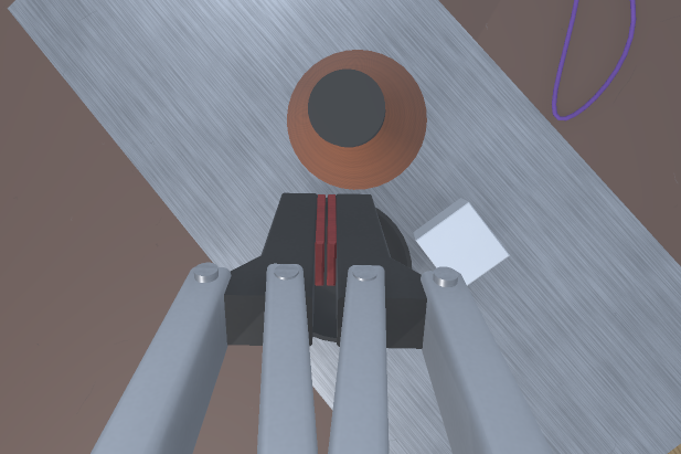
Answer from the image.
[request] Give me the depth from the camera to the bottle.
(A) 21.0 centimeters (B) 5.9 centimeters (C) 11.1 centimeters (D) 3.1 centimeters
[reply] A
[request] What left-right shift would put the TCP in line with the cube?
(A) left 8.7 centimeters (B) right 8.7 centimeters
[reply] B
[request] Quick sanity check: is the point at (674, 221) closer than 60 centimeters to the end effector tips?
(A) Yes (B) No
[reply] A
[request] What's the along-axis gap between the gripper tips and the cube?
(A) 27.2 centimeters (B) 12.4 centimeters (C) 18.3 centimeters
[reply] C
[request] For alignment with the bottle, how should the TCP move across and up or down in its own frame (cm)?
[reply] Right 1.1 centimeters, then up 0.2 centimeters
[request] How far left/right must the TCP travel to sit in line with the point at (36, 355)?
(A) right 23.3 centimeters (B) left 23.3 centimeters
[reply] B
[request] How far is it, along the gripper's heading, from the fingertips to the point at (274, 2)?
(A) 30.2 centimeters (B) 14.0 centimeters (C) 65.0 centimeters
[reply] A
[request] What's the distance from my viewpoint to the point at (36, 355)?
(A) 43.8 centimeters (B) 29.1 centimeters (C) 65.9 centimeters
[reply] A
